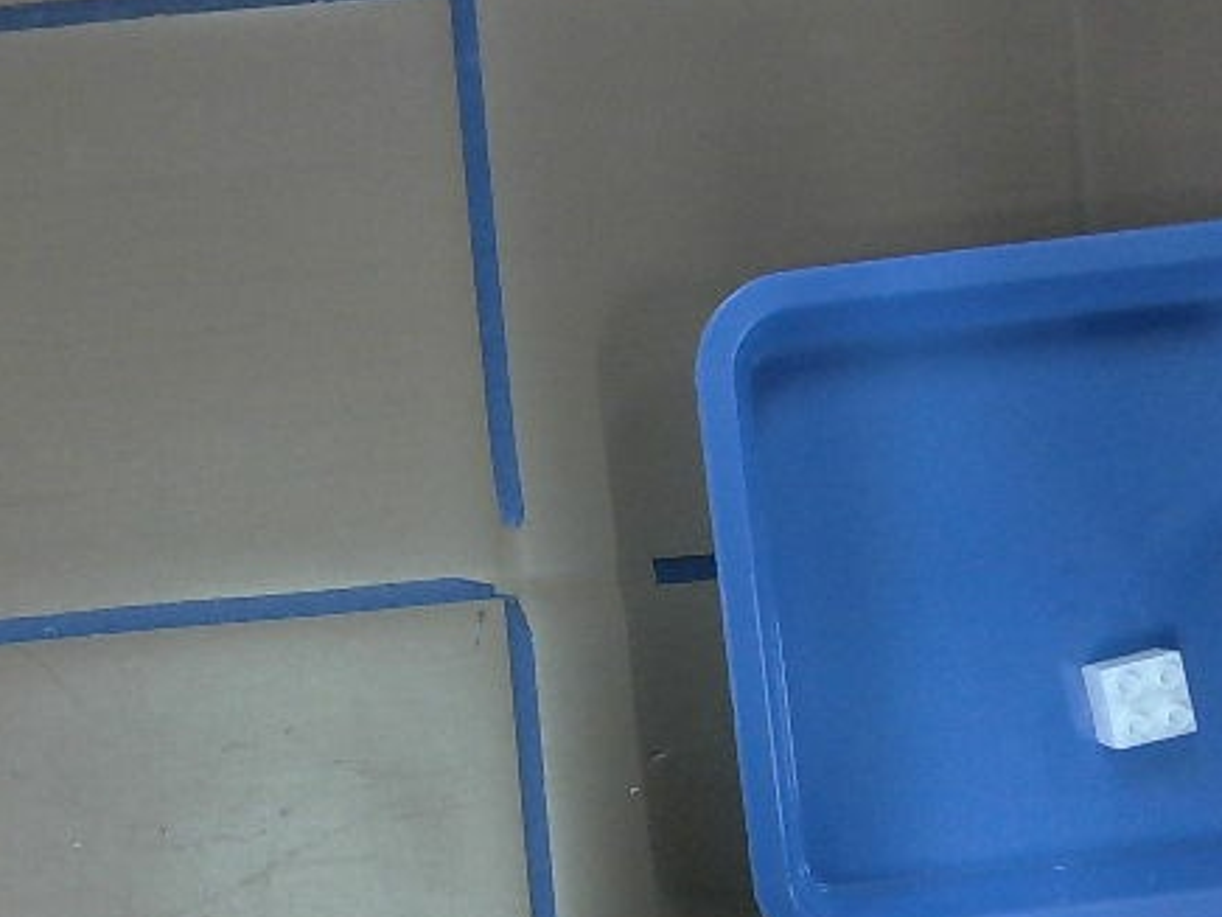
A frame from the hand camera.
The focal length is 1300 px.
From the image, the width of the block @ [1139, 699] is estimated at 3.8 cm.
